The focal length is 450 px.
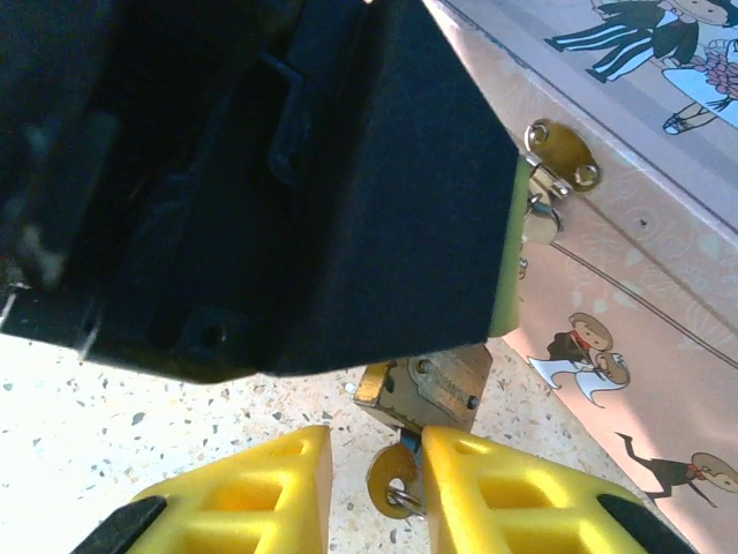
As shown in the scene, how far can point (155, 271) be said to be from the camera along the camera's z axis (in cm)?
5.0

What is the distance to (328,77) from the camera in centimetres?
6.4

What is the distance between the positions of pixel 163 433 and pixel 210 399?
1.9 centimetres

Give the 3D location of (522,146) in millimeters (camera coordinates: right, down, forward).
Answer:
(41, -37, 122)

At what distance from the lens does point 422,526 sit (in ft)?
0.49

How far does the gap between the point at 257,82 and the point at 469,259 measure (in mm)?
40

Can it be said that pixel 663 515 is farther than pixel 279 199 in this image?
Yes

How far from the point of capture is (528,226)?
0.402 ft

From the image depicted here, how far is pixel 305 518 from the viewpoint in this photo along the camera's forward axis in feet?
0.21

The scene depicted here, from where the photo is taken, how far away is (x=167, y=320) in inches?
1.99

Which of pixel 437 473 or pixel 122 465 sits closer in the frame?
pixel 437 473

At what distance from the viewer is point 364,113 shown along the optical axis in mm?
62

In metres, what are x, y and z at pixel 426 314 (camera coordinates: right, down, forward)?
(0.008, 0.005, 0.066)

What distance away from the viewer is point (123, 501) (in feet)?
0.48

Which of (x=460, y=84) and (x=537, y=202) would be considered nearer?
(x=460, y=84)

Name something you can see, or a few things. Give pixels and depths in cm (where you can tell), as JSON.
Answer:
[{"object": "key", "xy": [394, 484]}, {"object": "padlock", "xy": [424, 387], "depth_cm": 9.3}]

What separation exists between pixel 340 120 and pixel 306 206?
1.3 centimetres
